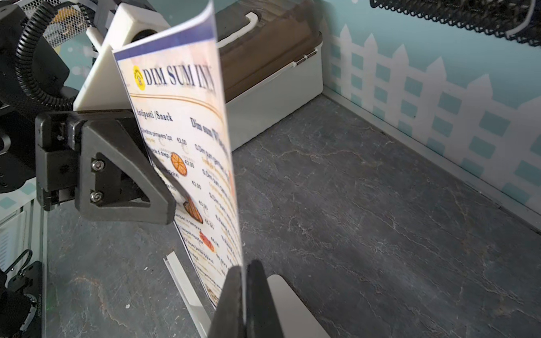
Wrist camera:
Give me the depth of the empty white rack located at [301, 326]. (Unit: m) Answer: It's roughly 0.409m from the lens.
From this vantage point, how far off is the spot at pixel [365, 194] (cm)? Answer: Close to 49.2cm.
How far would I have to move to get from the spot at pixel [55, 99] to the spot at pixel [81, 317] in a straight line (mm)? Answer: 447mm or so.
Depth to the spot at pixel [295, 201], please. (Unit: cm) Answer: Estimated at 51.3cm.
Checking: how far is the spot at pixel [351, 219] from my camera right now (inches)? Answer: About 18.7in.
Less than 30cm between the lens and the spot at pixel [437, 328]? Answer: nope
